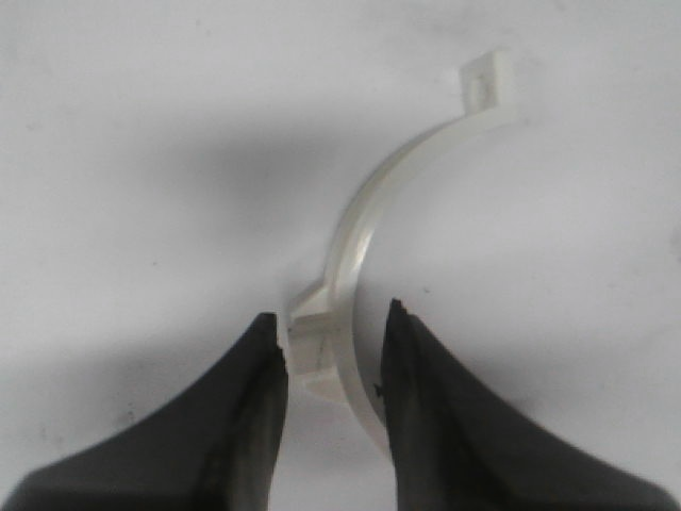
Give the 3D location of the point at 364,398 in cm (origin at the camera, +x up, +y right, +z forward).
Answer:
(-4.9, 0.7, 15.4)

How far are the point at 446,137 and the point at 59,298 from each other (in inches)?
4.95

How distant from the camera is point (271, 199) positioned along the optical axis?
6.28 inches

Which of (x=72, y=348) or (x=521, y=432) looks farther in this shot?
(x=72, y=348)

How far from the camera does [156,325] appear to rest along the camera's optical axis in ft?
0.512

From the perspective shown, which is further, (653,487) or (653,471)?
(653,471)

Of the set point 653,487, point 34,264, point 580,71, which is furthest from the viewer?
point 580,71

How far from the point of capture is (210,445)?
0.224 feet

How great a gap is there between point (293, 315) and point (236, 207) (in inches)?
1.45

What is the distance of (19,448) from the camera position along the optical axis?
0.496ft

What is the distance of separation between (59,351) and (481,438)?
0.421 ft

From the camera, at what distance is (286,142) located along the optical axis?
15.9cm

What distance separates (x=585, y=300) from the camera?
18.1cm

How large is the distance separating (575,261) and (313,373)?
0.318ft

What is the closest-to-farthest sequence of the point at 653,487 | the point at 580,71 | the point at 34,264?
the point at 653,487
the point at 34,264
the point at 580,71

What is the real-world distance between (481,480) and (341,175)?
110mm

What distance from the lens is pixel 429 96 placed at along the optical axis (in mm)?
166

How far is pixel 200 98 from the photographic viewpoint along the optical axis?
0.154m

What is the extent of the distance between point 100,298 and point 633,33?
19.1 centimetres

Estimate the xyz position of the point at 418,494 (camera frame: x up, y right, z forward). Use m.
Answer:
(-0.046, 0.014, 0.093)

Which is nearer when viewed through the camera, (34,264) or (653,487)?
(653,487)

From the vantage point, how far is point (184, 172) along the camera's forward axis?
0.507 ft

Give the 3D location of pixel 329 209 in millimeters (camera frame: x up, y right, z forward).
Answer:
(7, -4, 163)
